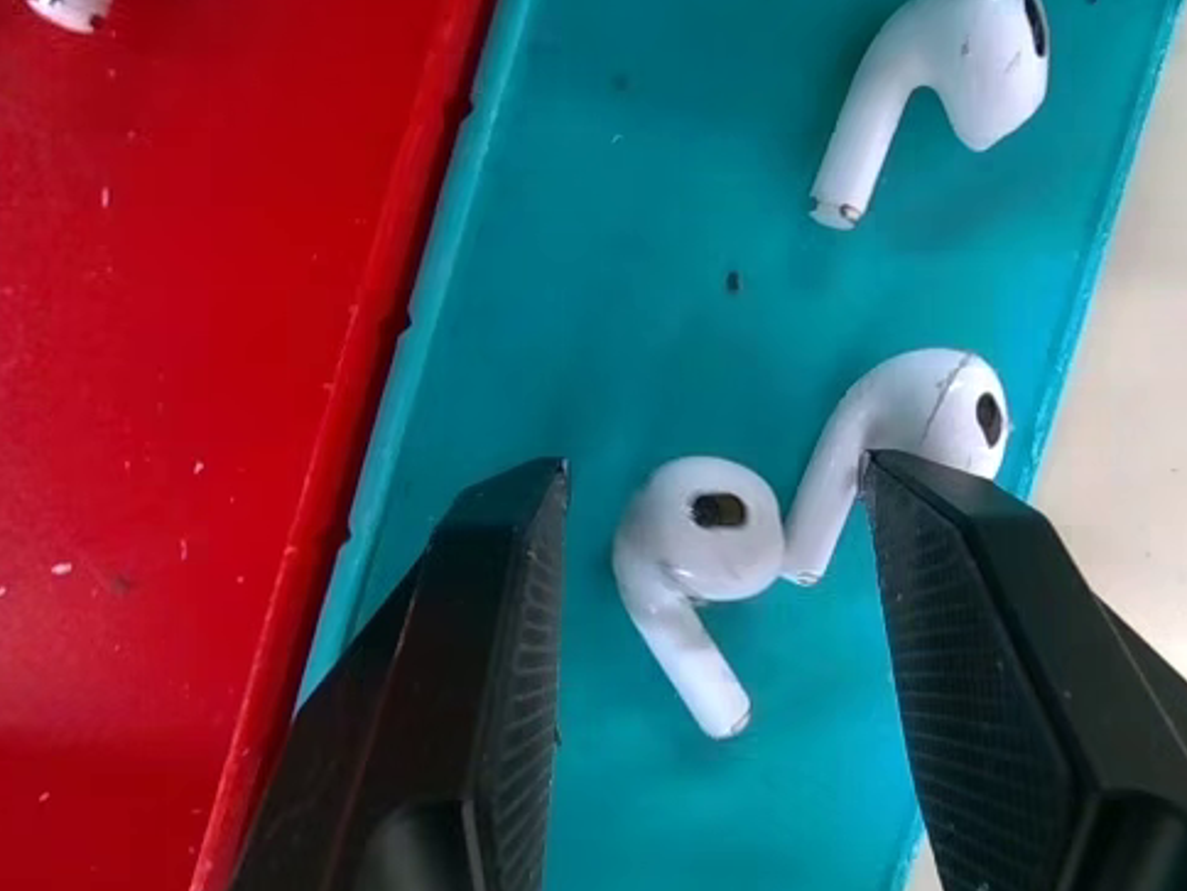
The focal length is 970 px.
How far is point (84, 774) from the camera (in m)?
0.112
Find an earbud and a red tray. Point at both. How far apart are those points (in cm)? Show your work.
Earbud: at (697, 541), depth ~ 10.9 cm
Red tray: at (165, 217), depth ~ 10.6 cm
Gap in the image plane ~ 6.9 cm
Depth gap = 10.9 - 10.6 = 0.3 cm
Straight-line distance = sqrt(gap in the image plane**2 + depth gap**2) = sqrt(6.9**2 + 0.3**2) = 6.9 cm
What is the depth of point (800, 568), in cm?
11.4
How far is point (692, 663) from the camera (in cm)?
11.0
